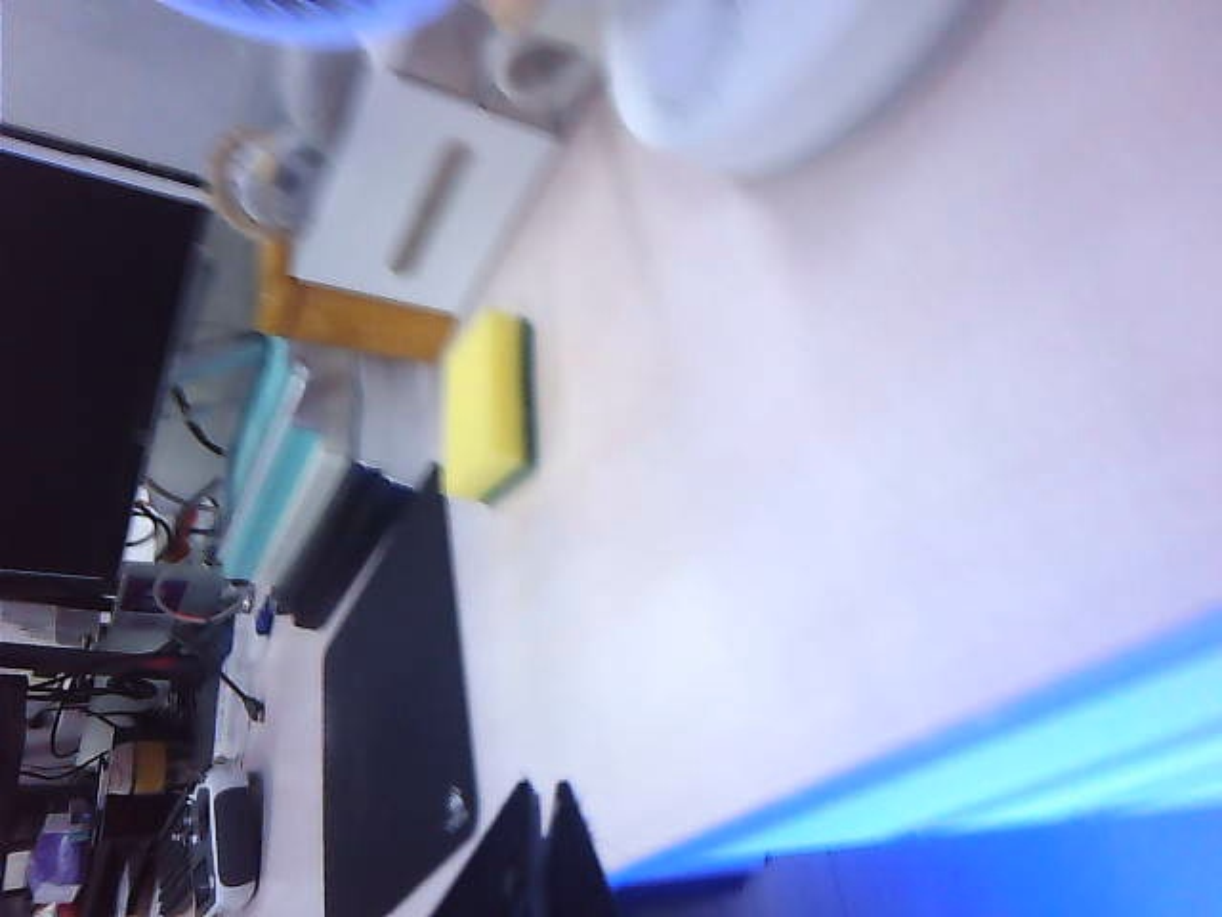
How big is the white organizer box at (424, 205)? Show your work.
True size: about 11.9 cm
Opposite edges: (332, 166), (502, 239)
Size in the image = sqrt((502 - 332)^2 + (239 - 166)^2) = 185 px
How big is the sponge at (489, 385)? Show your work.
True size: about 11.8 cm
Opposite edges: (489, 310), (489, 501)
Size in the image = 501 - 310 = 191 px
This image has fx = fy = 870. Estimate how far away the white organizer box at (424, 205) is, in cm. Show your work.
Distance = focal length * true size / size in the image = 870 * 11.9 / 185 = 56.0 cm
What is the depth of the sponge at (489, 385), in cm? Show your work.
Distance = focal length * true size / size in the image = 870 * 11.8 / 191 = 53.7 cm
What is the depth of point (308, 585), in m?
0.79
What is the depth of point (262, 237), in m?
0.57
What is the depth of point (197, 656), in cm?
131.8
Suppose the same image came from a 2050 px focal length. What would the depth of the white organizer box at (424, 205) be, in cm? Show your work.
Distance = focal length * true size / size in the image = 2050 * 11.9 / 185 = 131.9 cm
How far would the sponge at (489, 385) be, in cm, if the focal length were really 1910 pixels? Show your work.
Distance = focal length * true size / size in the image = 1910 * 11.8 / 191 = 118.0 cm
